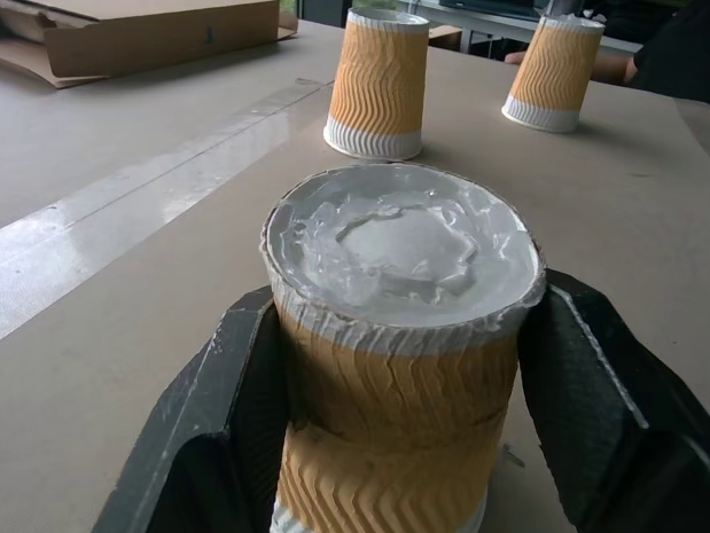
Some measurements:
* **the spot at <219, 247> depth estimate (cm):** 20
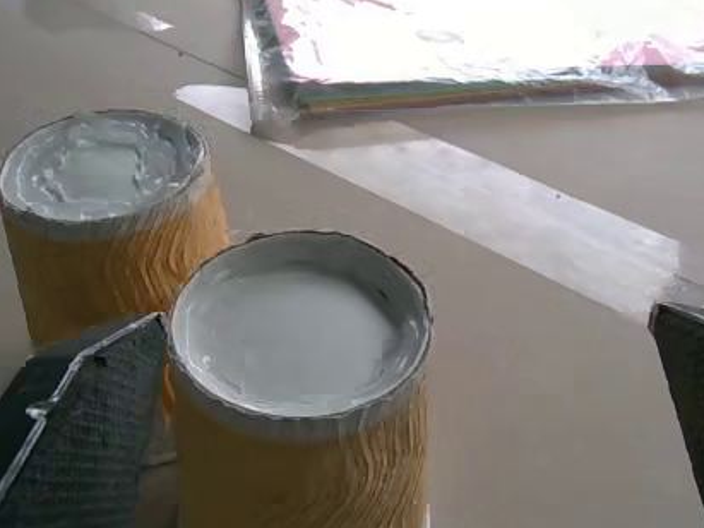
* **the spot at <694, 234> depth estimate (cm):** 28
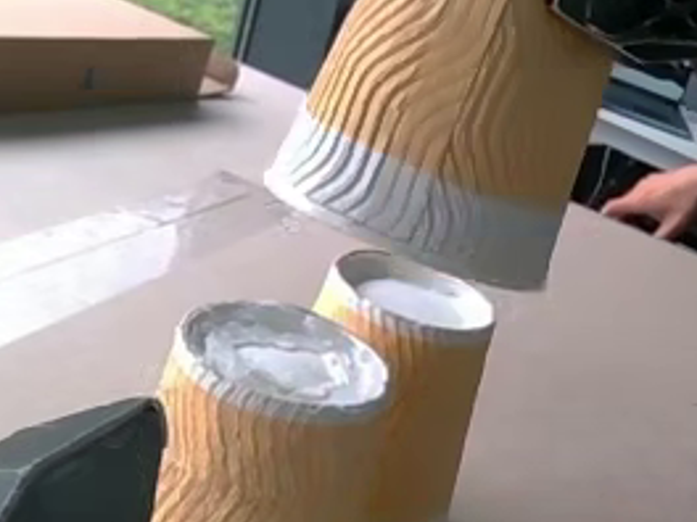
* **the spot at <33, 322> depth estimate (cm):** 39
